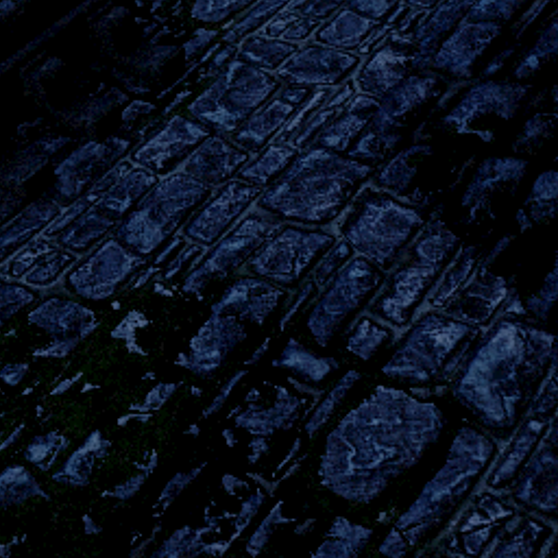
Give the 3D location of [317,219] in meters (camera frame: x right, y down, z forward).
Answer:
(0.23, -0.40, 5.53)

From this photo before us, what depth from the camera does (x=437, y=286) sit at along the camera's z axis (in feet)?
16.9

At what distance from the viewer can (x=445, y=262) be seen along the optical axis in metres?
5.31

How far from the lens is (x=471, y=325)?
4.95m

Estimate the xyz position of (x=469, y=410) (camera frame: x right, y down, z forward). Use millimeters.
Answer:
(1112, 839, 4511)

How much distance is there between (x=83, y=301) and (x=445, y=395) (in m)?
2.47

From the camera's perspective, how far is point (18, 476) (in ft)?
12.8

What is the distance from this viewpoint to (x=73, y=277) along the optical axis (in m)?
5.00

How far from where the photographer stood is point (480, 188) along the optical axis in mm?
5654

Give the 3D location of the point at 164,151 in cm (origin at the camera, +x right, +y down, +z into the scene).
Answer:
(-99, -102, 597)

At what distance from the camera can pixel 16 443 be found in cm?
406

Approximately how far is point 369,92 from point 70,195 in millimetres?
2685

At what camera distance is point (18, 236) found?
5245mm

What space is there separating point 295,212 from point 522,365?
191 cm

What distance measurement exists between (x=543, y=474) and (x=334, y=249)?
6.66 ft

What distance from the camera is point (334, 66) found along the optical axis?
679 centimetres
